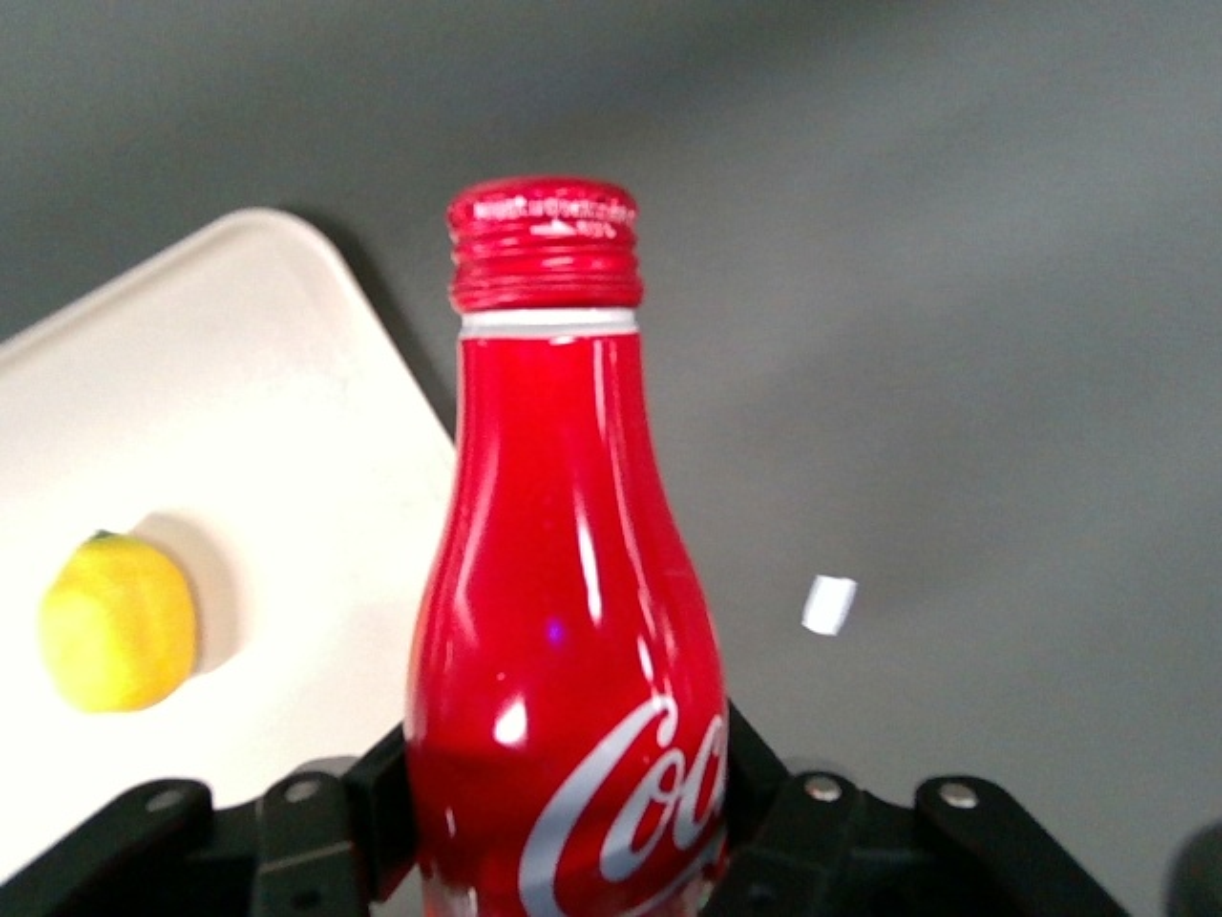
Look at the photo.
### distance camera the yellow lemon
About 305 mm from the camera.

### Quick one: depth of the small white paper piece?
About 354 mm from the camera.

